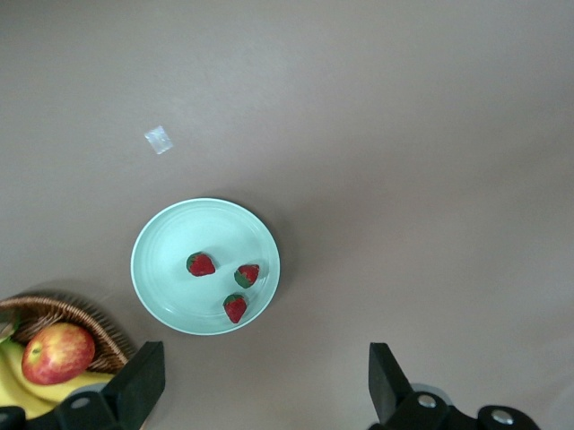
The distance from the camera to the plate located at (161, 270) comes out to 48.2 centimetres.
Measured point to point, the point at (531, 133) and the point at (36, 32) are 67.5 centimetres apart.
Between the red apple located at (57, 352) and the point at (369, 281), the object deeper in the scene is the point at (369, 281).
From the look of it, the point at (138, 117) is 44.0 centimetres from the camera.
